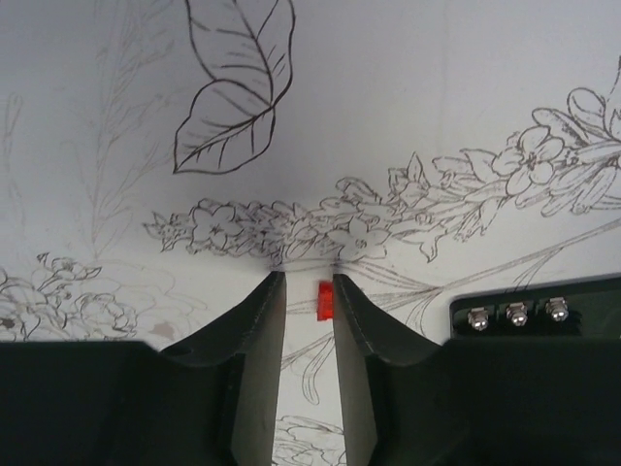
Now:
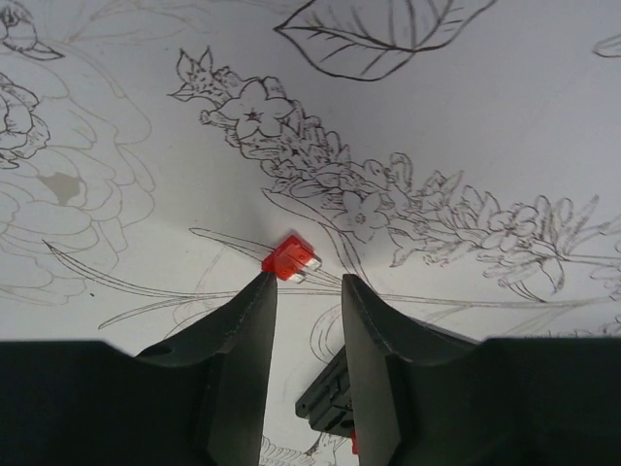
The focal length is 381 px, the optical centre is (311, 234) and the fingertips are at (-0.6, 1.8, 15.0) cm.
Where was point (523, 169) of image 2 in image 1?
[482, 105]
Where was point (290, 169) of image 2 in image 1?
[272, 244]
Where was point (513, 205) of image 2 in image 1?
[508, 140]
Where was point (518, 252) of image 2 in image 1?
[567, 174]
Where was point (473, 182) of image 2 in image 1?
[436, 152]
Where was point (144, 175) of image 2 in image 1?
[194, 301]
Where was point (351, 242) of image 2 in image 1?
[372, 263]
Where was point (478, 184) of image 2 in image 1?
[445, 151]
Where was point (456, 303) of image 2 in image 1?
[538, 254]
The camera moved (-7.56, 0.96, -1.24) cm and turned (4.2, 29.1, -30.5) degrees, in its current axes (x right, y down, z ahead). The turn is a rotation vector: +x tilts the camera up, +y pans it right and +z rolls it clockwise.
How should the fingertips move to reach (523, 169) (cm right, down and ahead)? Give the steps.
In image 1: (482, 105)
Lens distortion: small
With the camera's turn undone = (482, 105) rotated by (-4.2, -29.1, 30.5) degrees = (314, 191)
Parallax in x = 314 - 523 = -209 px
Pixels from centre = 314 - 311 = 3 px
Depth = (focal length * move right - pixels from centre * move ahead) / parallax = (381 * (-7.56) - 3 * (-1.24)) / (-209) = (-2880.36 - (-3.72)) / (-209) = -2876.64 / (-209) = 13.8 cm
Right of the camera = (x - centre x) * depth / focal length = (523 - 311) * 13.8 / 381 = 7.7 cm
Down from the camera = (y - centre y) * depth / focal length = (169 - 234) * 13.8 / 381 = -2.4 cm
From the fingertips = (right, down, depth) - fingertips = (7.7, -2.4, 13.8) - (-0.6, 1.8, 15.0) = (8.3, -4.2, -1.2) cm
Between the fingers? no
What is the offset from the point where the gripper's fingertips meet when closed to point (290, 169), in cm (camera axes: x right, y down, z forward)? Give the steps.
In image 1: (272, 244)
Lens distortion: small
With the camera's turn undone = (272, 244) rotated by (-4.2, -29.1, 30.5) degrees = (47, 192)
Parallax in x = 47 - 290 = -243 px
Pixels from centre = 47 - 311 = -264 px
Depth = (focal length * move right - pixels from centre * move ahead) / parallax = (381 * (-7.56) - (-264) * (-1.24)) / (-243) = (-2880.36 - 327.36) / (-243) = -3207.72 / (-243) = 13.2 cm
Right of the camera = (x - centre x) * depth / focal length = (290 - 311) * 13.2 / 381 = -0.7 cm
Down from the camera = (y - centre y) * depth / focal length = (169 - 234) * 13.2 / 381 = -2.3 cm
From the fingertips = (right, down, depth) - fingertips = (-0.7, -2.3, 13.2) - (-0.6, 1.8, 15.0) = (-0.1, -4.1, -1.8) cm
Between the fingers? no
